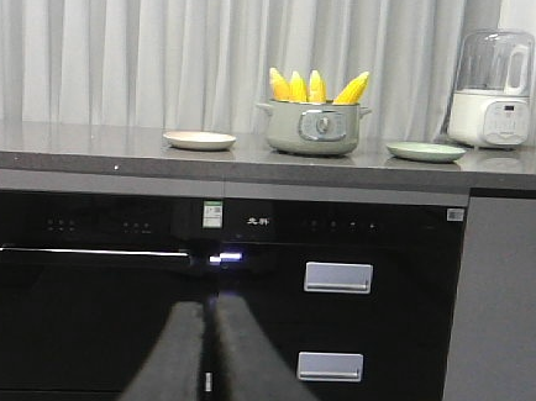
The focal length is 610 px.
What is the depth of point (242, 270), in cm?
147.6
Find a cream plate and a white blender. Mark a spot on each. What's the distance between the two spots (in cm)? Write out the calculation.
Cream plate: pixel (188, 140), depth ≈ 165.7 cm
White blender: pixel (489, 107), depth ≈ 183.1 cm
Gap in the image plane ≈ 89.7 cm
Depth gap = 183.1 - 165.7 = 17.4 cm
Distance = sqrt(gap in the image plane^2 + depth gap^2) = sqrt(89.7^2 + 17.4^2) = 91.4 cm
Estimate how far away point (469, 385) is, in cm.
156.9
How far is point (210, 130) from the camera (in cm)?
202.8
